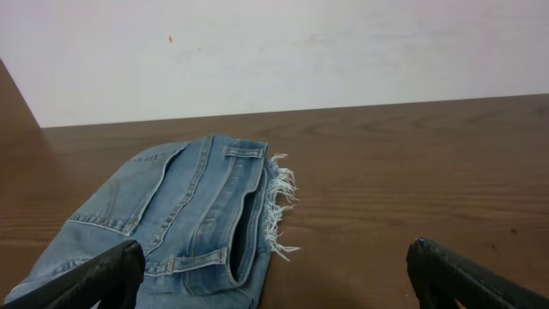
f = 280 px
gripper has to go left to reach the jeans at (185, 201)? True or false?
true

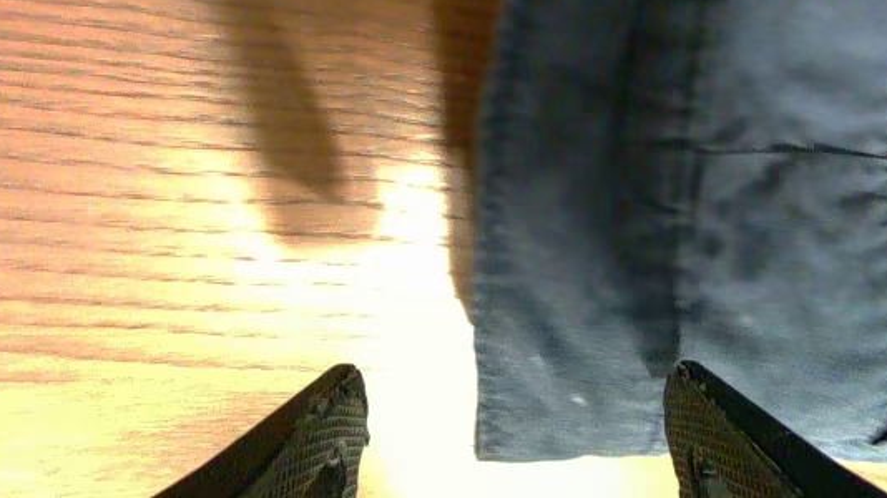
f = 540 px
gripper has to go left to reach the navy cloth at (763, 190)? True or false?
false

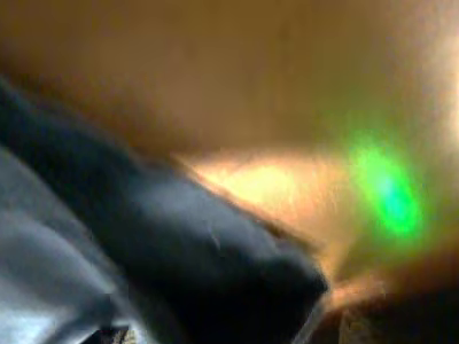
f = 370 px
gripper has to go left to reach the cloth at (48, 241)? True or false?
true

